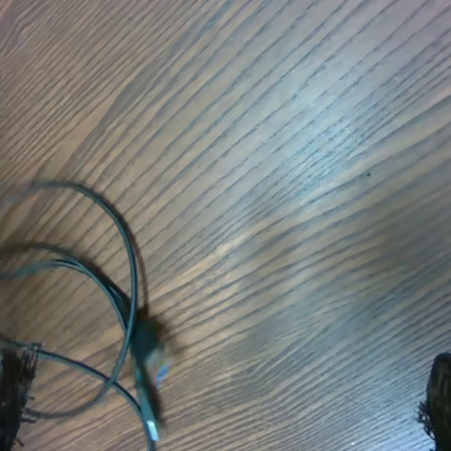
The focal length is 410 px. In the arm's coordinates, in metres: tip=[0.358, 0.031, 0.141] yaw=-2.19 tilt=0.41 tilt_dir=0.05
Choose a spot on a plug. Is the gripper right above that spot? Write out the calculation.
Plug: at (144, 345)
Spot straight below the gripper: (301, 257)
Error right in the image ≈ -0.104 m
Error up in the image ≈ -0.067 m
Image right, in the arm's axes = (cos(yaw), sin(yaw)) = (cos(-2.19), sin(-2.19)) = (-0.580, -0.814)
Image up, in the arm's axes = (-sin(yaw), cos(yaw)) = (0.814, -0.580)
Move = error right × image right + error up × image up = -0.104 × (-0.580, -0.814) + (-0.067) × (0.814, -0.580) = (0.006, 0.124) m
Goal = tip + move = (0.358, 0.031) + (0.006, 0.124) = (0.364, 0.155) m
Distance to move = √(0.006² + 0.124²) = 0.124 m
Lined up (within 0.02 m)? 0.124 ≥ 0.02, so no
